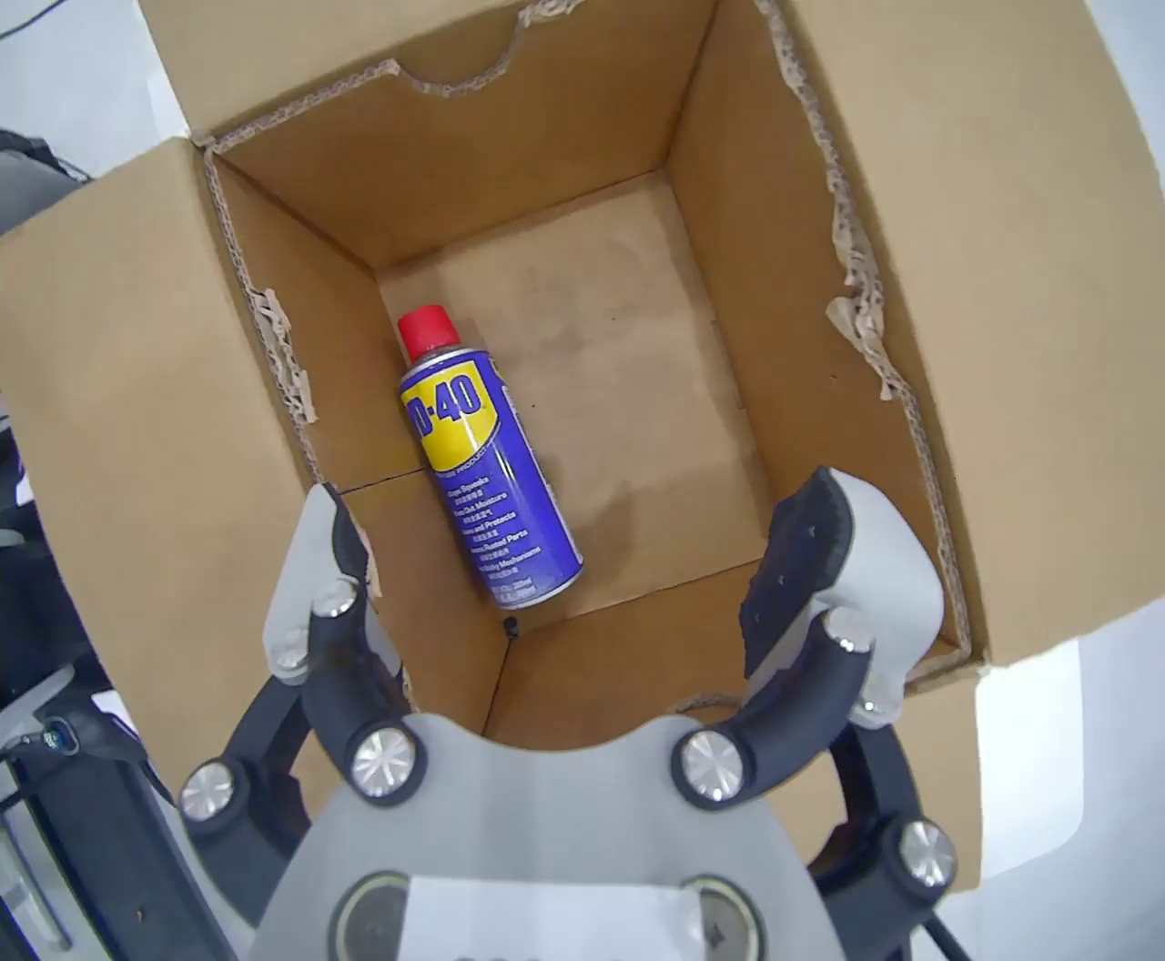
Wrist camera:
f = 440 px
In the comparison between the brown cardboard box and the can, the closer to the camera is the can.
The longest visible dimension of the can is 7.6 in.
The can is approximately 2.4 in in width.
The distance of the brown cardboard box at pixel (624, 208) from the red cap at pixel (426, 328) is about 6.4 in.
The z-distance from the camera to the red cap is 10.4 in.
